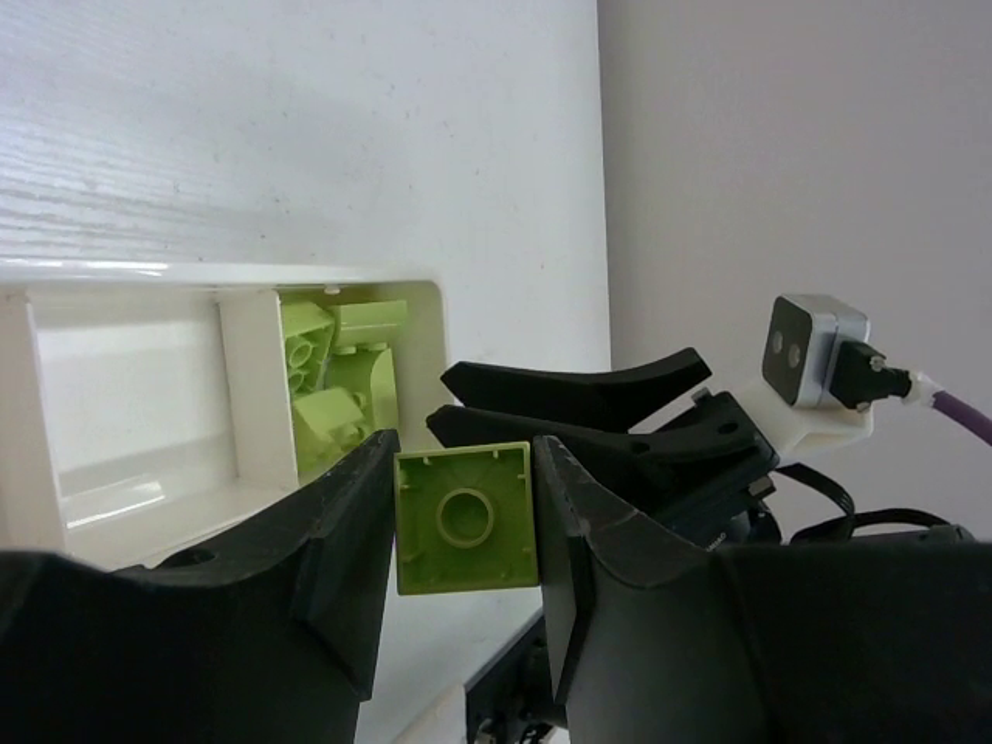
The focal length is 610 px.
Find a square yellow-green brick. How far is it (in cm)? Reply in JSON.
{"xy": [465, 520], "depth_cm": 13.9}
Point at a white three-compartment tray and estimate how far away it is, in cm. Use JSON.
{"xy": [140, 279], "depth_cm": 17.4}
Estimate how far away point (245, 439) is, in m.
0.26
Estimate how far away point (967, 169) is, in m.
0.56
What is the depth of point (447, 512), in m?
0.14
